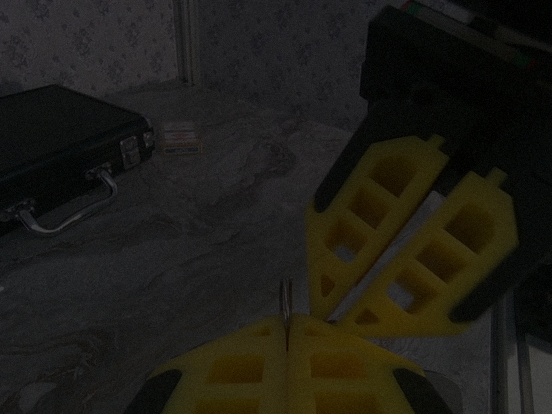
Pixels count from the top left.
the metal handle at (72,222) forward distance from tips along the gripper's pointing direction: 25.1 cm
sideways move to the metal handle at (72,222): left 22.9 cm
